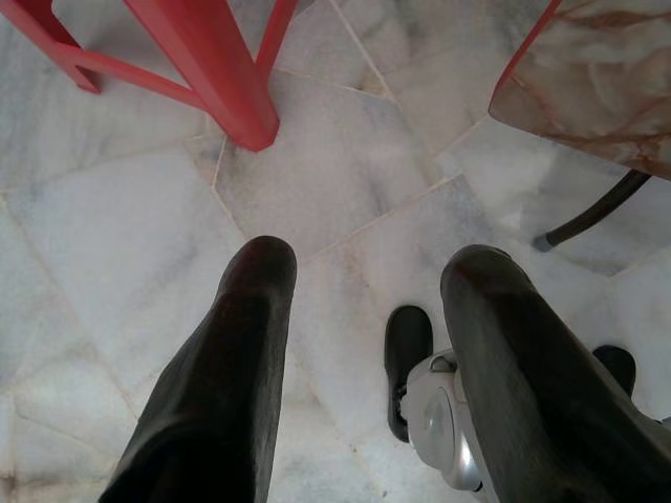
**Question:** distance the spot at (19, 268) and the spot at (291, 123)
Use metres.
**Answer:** 0.498

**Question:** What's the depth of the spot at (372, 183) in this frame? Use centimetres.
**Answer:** 66.1

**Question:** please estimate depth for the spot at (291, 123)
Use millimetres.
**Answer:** 670

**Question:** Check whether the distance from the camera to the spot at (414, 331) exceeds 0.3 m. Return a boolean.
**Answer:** true

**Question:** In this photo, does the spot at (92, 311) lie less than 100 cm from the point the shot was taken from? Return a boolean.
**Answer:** true

